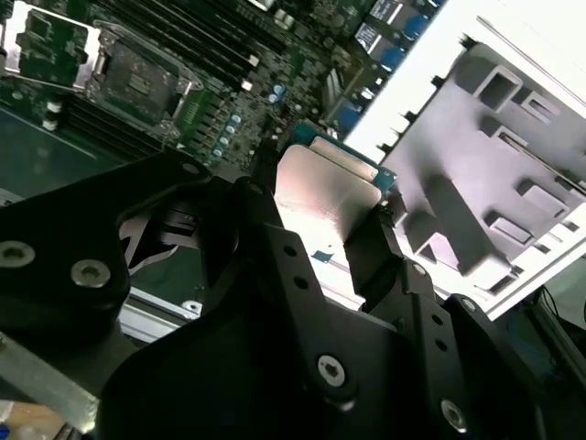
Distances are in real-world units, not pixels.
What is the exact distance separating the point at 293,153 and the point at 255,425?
94 mm

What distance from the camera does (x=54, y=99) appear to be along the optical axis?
33.6cm

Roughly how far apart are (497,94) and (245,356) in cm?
33.7

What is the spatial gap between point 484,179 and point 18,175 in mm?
454

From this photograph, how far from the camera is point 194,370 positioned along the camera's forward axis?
60 mm

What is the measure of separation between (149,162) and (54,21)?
1.018ft

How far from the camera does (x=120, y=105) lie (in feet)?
1.137

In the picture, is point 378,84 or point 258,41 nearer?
point 378,84

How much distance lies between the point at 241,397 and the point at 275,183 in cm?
7.5

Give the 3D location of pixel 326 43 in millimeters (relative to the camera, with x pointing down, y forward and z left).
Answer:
(-150, 311, -30)

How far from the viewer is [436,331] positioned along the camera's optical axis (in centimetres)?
8.7

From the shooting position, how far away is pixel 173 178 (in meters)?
0.098

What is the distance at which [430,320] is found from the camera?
9.0 cm

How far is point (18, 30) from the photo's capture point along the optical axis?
27.6 cm

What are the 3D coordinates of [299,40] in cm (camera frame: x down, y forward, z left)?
(-15.3, 31.1, -0.7)

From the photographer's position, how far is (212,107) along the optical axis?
340mm

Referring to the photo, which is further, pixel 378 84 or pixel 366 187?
pixel 378 84

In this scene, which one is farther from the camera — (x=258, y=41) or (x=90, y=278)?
(x=258, y=41)

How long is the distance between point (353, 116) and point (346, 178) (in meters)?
0.102

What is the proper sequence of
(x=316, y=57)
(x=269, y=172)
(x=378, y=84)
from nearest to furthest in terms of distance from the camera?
1. (x=269, y=172)
2. (x=378, y=84)
3. (x=316, y=57)

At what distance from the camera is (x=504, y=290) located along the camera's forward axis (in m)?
0.485

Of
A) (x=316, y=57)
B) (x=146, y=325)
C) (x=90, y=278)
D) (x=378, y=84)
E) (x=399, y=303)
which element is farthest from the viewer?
(x=316, y=57)

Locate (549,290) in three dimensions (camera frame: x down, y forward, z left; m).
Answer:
(0.280, 1.404, -1.010)
